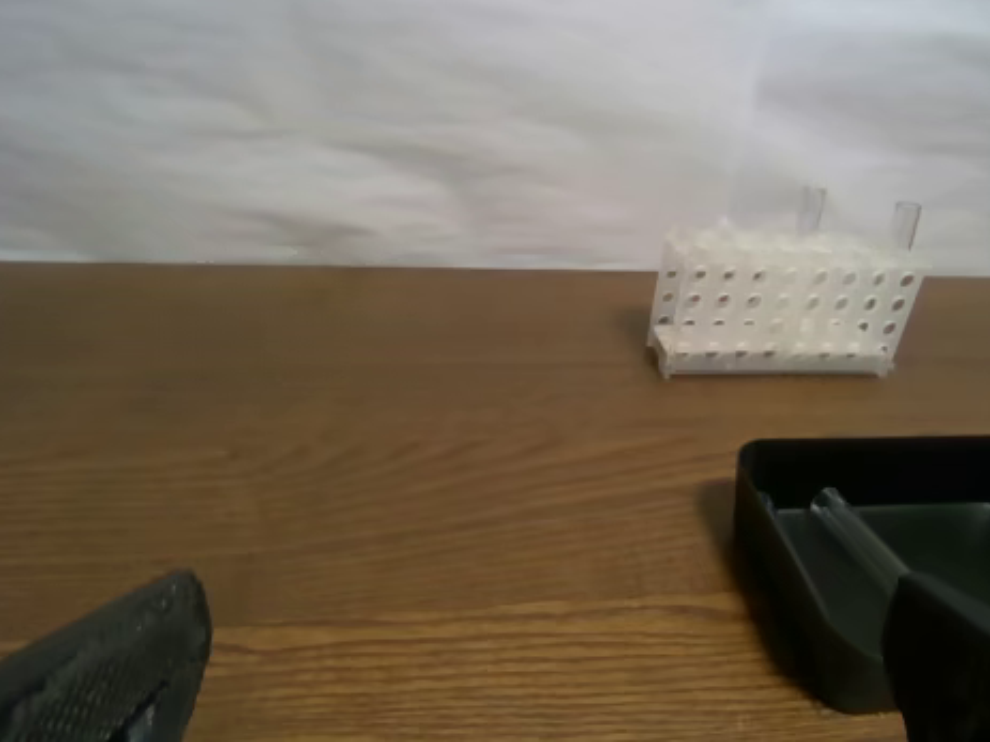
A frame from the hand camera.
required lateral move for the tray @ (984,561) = right
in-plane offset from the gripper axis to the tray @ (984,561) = right by 22.3 cm, down by 17.7 cm
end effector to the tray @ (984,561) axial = 20.8 cm
